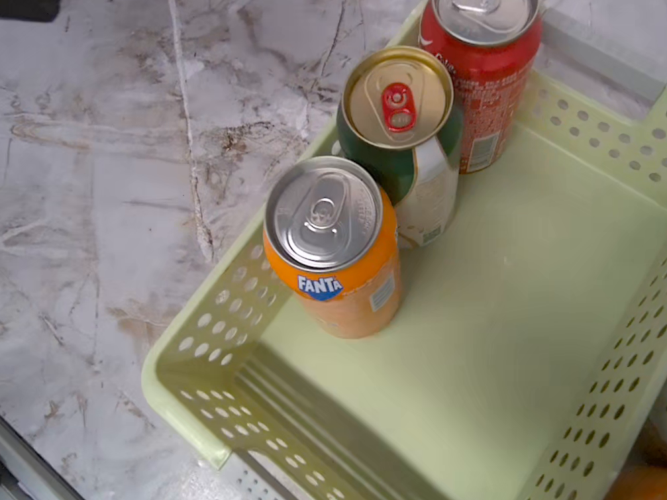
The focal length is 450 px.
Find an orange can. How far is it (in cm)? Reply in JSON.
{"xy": [328, 211], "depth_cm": 20.4}
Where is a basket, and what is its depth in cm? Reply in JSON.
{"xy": [429, 446], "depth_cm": 28.3}
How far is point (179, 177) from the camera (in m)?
0.350
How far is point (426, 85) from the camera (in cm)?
21.8
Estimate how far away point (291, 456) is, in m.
0.259
